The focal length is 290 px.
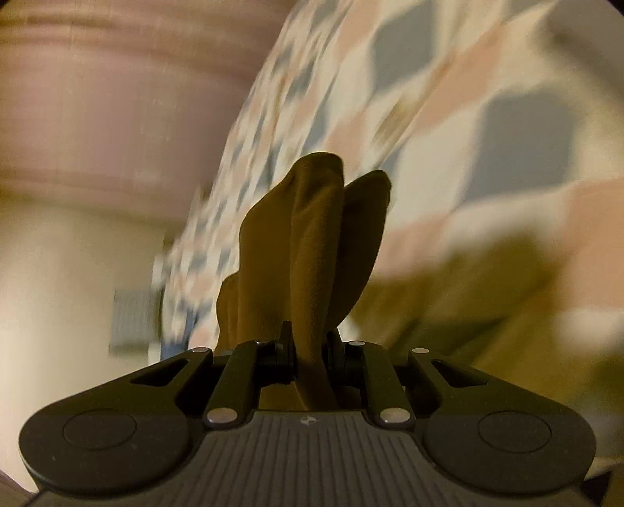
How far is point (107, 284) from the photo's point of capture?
68.55 inches

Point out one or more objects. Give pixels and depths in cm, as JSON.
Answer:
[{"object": "mauve ribbed cover", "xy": [97, 98], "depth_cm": 127.1}]

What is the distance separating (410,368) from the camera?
81 mm

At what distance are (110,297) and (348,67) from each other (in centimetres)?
203.1

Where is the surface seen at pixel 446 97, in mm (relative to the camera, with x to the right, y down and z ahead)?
(179, -227, 314)

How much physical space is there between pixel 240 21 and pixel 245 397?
1.853 metres

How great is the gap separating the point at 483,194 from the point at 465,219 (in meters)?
0.037

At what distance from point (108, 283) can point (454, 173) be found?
220.0 cm

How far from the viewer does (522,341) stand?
8.42 inches

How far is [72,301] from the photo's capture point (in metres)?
1.503

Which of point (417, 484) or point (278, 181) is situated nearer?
point (417, 484)

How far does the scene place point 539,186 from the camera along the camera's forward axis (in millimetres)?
206

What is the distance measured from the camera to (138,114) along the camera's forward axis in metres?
1.491

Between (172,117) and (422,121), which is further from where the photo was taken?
(172,117)

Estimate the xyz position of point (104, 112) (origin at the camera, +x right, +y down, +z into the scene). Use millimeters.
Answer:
(-1385, -1028, 1376)

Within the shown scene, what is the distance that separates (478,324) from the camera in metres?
0.264

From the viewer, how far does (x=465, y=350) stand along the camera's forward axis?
0.893 ft

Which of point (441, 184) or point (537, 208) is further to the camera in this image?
point (441, 184)
